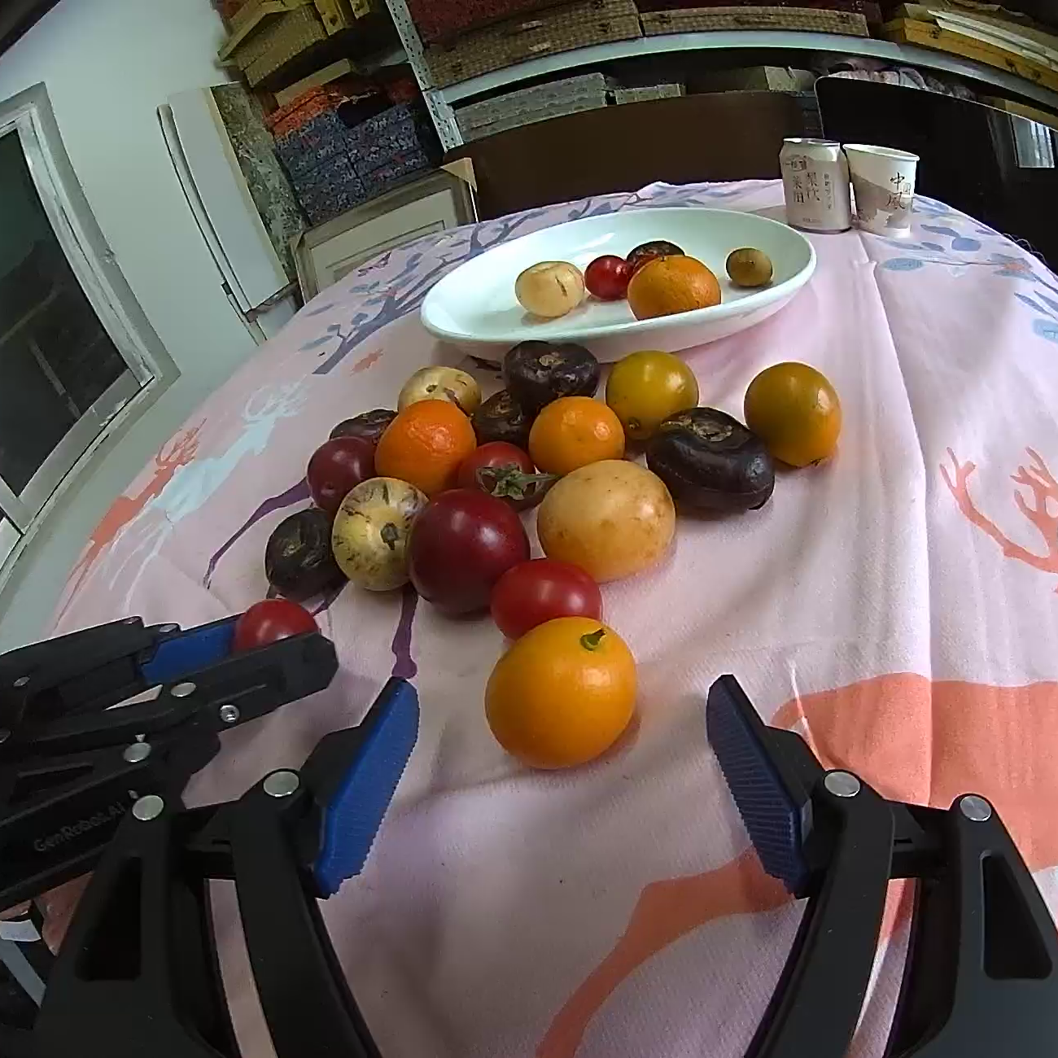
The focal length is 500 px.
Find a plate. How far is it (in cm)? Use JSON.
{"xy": [473, 310], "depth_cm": 31.5}
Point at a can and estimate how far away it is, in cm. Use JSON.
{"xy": [816, 177], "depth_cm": 30.0}
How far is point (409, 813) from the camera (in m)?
0.123
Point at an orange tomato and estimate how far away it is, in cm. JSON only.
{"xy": [559, 696], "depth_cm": 10.3}
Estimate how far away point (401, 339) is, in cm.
35.8
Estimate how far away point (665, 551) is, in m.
0.162
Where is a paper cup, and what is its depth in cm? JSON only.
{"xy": [889, 215], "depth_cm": 29.6}
